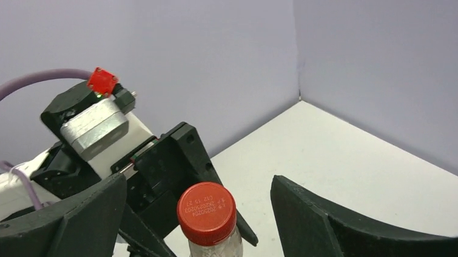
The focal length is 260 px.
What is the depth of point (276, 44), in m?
0.849
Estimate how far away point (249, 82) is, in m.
0.871
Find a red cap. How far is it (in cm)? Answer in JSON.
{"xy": [205, 207], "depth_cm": 17.5}
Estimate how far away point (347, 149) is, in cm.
79.8
